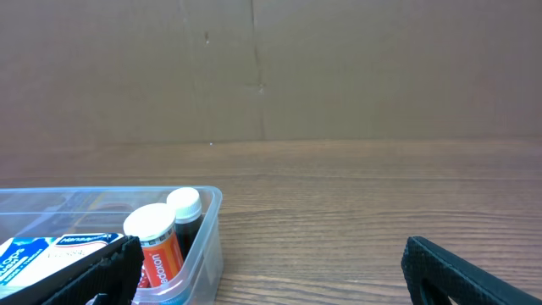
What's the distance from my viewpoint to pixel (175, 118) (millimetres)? About 649 mm.
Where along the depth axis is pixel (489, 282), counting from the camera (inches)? Close to 2.4 in.
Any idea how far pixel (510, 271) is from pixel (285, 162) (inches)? roughly 14.0 in
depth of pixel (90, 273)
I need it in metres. Approximately 0.070 m.
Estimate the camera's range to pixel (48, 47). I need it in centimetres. About 60.9 cm from the camera.
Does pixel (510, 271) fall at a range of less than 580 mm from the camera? yes
